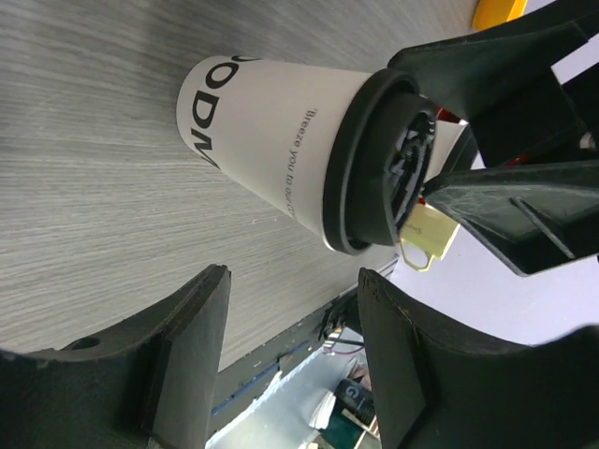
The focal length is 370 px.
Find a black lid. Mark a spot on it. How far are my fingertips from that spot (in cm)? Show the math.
Where the fingertips would meet: at (292, 271), depth ≈ 14.9 cm
Black lid: at (381, 152), depth ≈ 14.5 cm
Ahead = object depth - fingertip depth = 14.5 - 14.9 = -0.4 cm
Right of the fingertips ≈ 3.5 cm
Down from the fingertips ≈ -4.8 cm
Distance = sqrt(ahead^2 + right^2 + down^2) = sqrt((-0.4)^2 + 3.5^2 + (-4.8)^2) = 6.0 cm
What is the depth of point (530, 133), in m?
0.20
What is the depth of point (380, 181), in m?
0.15
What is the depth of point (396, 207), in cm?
18.3
